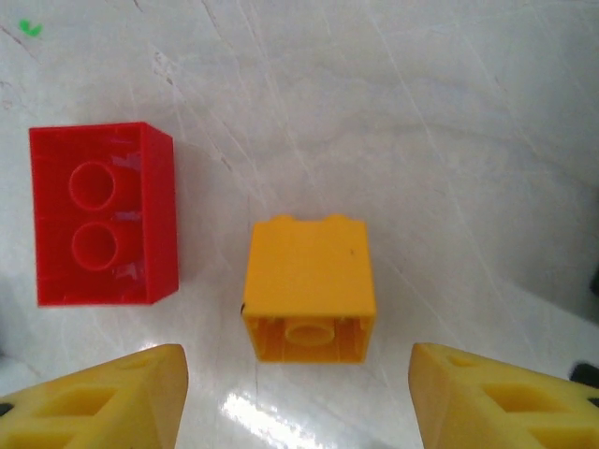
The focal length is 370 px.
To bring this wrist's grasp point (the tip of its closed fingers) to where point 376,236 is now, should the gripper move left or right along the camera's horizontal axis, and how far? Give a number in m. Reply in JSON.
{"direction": "right", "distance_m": 0.025}

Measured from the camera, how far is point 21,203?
120 mm

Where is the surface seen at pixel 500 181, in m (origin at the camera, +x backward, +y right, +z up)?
(-0.111, 0.063, 0.014)

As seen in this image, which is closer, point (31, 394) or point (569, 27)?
point (31, 394)

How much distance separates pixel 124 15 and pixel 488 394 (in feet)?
0.465

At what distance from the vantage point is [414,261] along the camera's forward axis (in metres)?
0.113

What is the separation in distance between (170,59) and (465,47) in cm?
9.1

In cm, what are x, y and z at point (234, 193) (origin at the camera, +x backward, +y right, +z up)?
(-11.6, -1.9, 1.0)

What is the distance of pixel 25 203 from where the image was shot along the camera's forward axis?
0.120 metres

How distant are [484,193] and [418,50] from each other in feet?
0.157

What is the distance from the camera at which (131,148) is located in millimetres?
103

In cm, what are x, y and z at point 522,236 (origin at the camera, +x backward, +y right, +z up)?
(-11.1, 7.0, -0.3)

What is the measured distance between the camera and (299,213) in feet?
0.377

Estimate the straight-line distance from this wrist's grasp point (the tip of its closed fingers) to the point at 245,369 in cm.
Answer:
3.2

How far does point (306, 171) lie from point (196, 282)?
0.163ft

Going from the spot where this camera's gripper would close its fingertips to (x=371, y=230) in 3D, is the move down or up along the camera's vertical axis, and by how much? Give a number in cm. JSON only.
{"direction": "up", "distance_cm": 3.4}

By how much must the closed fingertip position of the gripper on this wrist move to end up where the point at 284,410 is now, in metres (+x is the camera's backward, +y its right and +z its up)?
(-0.024, -0.004, -0.024)

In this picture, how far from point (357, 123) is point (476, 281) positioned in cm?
6.1

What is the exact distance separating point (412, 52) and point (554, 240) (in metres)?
0.072

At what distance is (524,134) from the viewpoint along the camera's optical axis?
4.33 inches

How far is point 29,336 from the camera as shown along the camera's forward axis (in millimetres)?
121

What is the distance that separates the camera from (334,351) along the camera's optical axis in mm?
105

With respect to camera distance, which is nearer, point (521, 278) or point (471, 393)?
point (471, 393)

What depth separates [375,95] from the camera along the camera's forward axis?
0.368ft
